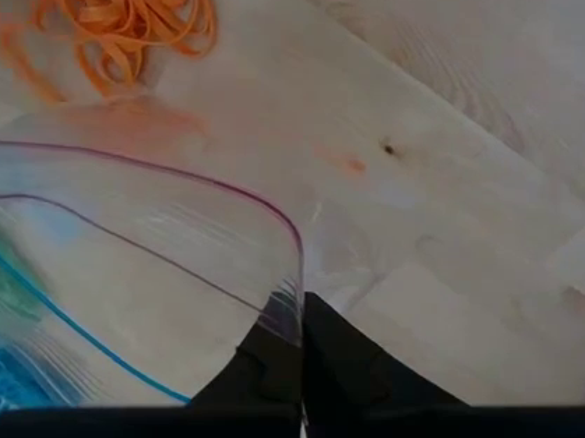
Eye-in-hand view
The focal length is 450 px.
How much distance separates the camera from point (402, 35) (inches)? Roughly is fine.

around 9 in

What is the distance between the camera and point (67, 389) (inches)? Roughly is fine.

around 14 in

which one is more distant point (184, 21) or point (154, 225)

point (154, 225)

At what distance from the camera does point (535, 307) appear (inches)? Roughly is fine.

around 12 in

